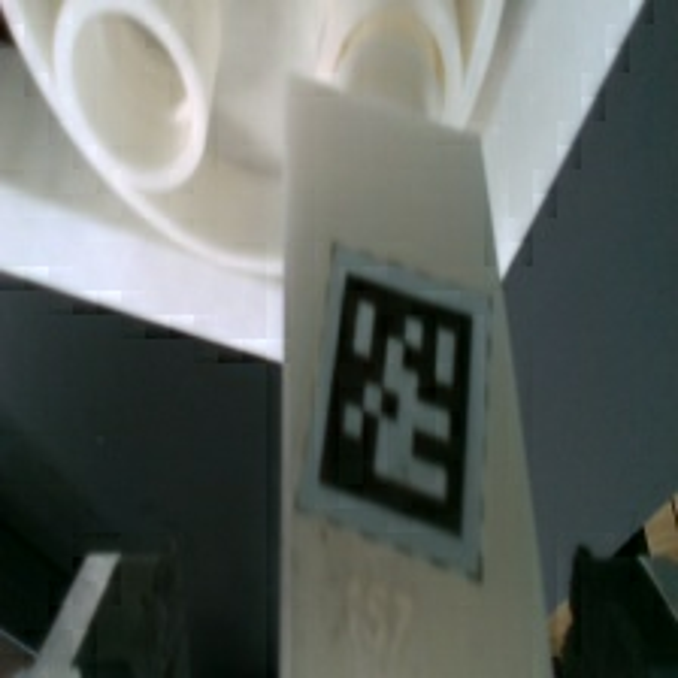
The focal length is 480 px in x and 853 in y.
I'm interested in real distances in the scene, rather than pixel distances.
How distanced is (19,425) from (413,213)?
8.97 inches

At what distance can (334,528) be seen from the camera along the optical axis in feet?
0.221

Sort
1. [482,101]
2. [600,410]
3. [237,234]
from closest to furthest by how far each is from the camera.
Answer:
[482,101] < [237,234] < [600,410]

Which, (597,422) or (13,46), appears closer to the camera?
(13,46)

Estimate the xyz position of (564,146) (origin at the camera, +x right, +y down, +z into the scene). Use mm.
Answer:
(52, -25, 114)

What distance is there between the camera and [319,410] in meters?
0.072

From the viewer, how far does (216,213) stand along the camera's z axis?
0.445ft

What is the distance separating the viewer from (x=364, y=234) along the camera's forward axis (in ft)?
0.263

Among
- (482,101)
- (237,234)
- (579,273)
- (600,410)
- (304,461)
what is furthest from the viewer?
(600,410)

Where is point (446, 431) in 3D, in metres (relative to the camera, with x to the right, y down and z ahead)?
(0.015, 0.008, 0.072)

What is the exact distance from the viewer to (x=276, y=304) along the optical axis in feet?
0.469

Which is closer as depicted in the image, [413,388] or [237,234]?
[413,388]

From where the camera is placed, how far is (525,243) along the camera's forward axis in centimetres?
17.0

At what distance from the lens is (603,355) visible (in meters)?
0.200

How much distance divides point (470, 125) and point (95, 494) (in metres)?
0.232

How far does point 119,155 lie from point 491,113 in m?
0.090

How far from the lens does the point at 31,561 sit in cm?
28.4

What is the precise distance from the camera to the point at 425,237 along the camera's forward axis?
81 mm

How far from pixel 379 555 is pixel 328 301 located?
0.024m

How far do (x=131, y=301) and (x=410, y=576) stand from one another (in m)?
0.108

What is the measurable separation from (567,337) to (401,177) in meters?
0.138

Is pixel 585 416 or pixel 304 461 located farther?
pixel 585 416

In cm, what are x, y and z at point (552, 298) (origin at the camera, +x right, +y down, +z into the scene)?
(8.0, -0.8, 18.4)
